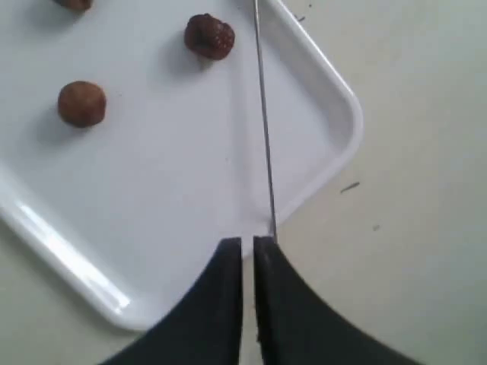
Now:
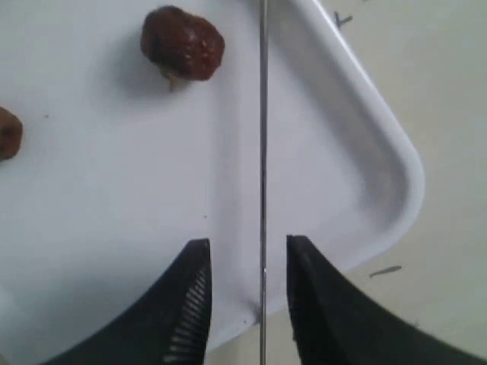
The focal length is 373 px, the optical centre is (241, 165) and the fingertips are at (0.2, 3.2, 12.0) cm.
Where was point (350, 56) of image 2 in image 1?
[309, 39]
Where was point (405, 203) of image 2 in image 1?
[352, 130]
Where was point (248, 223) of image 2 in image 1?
[258, 160]
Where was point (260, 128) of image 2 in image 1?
[258, 90]
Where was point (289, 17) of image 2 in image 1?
[272, 20]
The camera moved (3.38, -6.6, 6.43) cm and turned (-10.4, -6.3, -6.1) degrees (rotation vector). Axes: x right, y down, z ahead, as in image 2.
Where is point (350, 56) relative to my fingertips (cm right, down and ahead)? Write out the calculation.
In image 1: (309, 39)
Lens distortion: small
Corrected for the turn = (309, 39) rotated by (10.4, 6.3, 6.1) degrees = (379, -36)
Parallax in y = -36 - 56 = -92 px
Pixels from centre = -36 - 165 = -201 px
Depth = (focal length * move down - pixels from centre * move ahead) / parallax = (373 * (-6.6) - (-201) * 6.43) / (-92) = (-2461.8 - (-1292.43)) / (-92) = -1169.37 / (-92) = 12.7 cm
Right of the camera = (x - centre x) * depth / focal length = (350 - 241) * 12.7 / 373 = 3.7 cm
Down from the camera = (y - centre y) * depth / focal length = (56 - 165) * 12.7 / 373 = -3.7 cm
Offset = (right, down, depth) - fingertips = (3.7, -3.7, 12.7) - (0.2, 3.2, 12.0) = (3.5, -6.9, 0.7) cm
Between the fingers? no
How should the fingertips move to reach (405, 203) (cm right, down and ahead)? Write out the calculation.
In image 1: (352, 130)
Lens distortion: small
Corrected for the turn = (352, 130) rotated by (10.4, 6.3, 6.1) degrees = (410, 72)
Parallax in y = 72 - 203 = -131 px
Pixels from centre = 72 - 165 = -93 px
Depth = (focal length * move down - pixels from centre * move ahead) / parallax = (373 * (-6.6) - (-93) * 6.43) / (-131) = (-2461.8 - (-597.99)) / (-131) = -1863.81 / (-131) = 14.2 cm
Right of the camera ≈ 6.1 cm
Down from the camera ≈ 1.4 cm
Offset = (right, down, depth) - fingertips = (6.1, 1.4, 14.2) - (0.2, 3.2, 12.0) = (5.9, -1.8, 2.2) cm
Between the fingers? no
